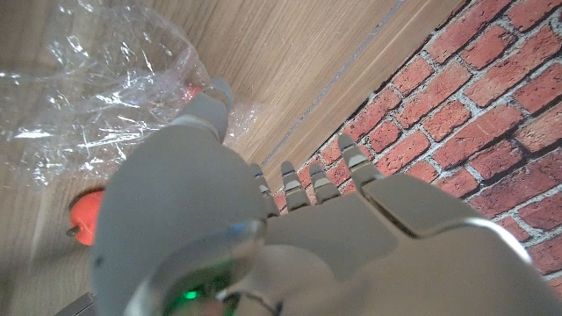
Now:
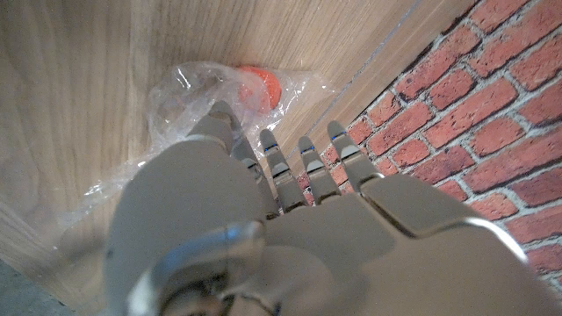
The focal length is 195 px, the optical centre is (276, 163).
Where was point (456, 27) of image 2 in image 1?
[383, 88]
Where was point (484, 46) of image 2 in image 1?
[404, 105]
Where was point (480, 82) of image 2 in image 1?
[404, 132]
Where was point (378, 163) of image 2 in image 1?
hidden
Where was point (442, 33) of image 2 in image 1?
[374, 92]
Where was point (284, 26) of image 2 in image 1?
[235, 52]
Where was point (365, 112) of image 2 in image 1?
[319, 152]
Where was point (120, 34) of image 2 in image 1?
[62, 15]
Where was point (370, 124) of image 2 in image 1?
[322, 162]
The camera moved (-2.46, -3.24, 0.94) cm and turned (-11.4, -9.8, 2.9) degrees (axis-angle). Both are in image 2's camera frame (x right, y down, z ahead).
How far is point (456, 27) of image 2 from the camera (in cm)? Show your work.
Same point in image 1: (383, 88)
Lens distortion: small, but non-square pixels can throw off triangulation
Estimated depth: about 45.3 cm
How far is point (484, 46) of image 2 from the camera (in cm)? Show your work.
Same point in image 1: (404, 105)
Lens distortion: small, but non-square pixels can throw off triangulation
Estimated depth: about 43.2 cm
